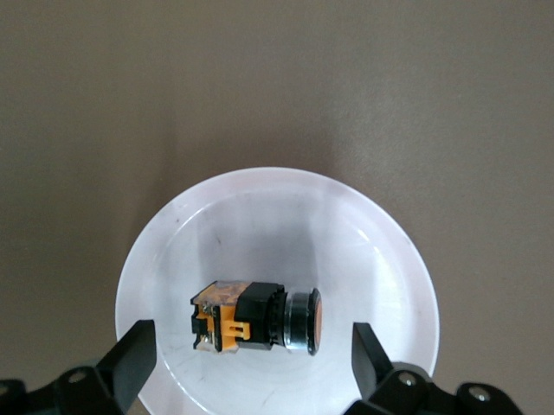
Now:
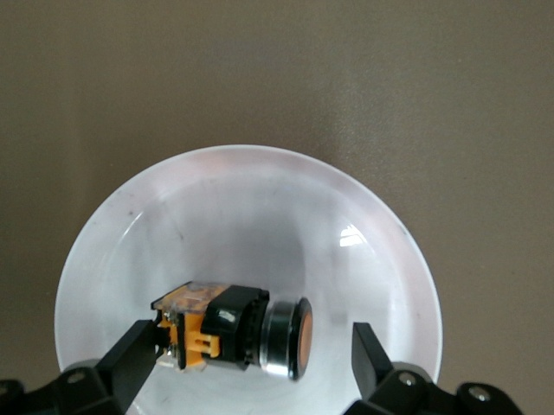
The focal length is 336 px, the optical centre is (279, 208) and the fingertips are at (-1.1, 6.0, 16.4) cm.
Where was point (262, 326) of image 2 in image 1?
[284, 312]
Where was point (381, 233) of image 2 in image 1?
[387, 241]
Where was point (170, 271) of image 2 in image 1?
[209, 270]
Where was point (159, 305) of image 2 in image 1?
[197, 300]
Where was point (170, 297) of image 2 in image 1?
[204, 294]
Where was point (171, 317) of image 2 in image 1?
[208, 310]
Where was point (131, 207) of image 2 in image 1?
[178, 216]
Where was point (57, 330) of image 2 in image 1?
[118, 318]
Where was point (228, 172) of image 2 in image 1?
[256, 189]
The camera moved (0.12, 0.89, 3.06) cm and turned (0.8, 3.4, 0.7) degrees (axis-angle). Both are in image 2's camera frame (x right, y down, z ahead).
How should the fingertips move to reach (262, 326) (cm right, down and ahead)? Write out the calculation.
Match in image 1: (284, 312)
Lens distortion: small
Without the rotation = (284, 312) rotated by (-0.8, -3.4, -0.7) degrees = (265, 317)
Disparity in y = 317 − 326 = -9 px, too small to triangulate
Depth ≈ 13.8 cm
Right of the camera = (x − centre x) × depth / focal length = (262 − 279) × 13.8 / 336 = -0.7 cm
Down from the camera = (y − centre y) × depth / focal length = (326 − 208) × 13.8 / 336 = 4.8 cm
Offset = (right, down, depth) − fingertips = (-0.7, 4.8, 13.8) − (-1.1, 6.0, 16.4) = (0.4, -1.2, -2.6) cm
Between the fingers? maybe
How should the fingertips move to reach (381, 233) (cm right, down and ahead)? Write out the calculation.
Match in image 1: (387, 241)
Lens distortion: small
Without the rotation = (387, 241) rotated by (-0.8, -3.4, -0.7) degrees = (366, 244)
Disparity in x = 366 − 381 = -15 px
Pixels from centre = 366 − 279 = 87 px
Depth = (focal length × move right − pixels from centre × move ahead) / disparity = (336 × 0.12 − 87 × 3.06) / (-15) = (40.32 − 266.22) / (-15) = -225.9 / (-15) = 15.1 cm
Right of the camera = (x − centre x) × depth / focal length = (381 − 279) × 15.1 / 336 = 4.6 cm
Down from the camera = (y − centre y) × depth / focal length = (233 − 208) × 15.1 / 336 = 1.1 cm
Offset = (right, down, depth) − fingertips = (4.6, 1.1, 15.1) − (-1.1, 6.0, 16.4) = (5.7, -4.9, -1.3) cm
Between the fingers? no
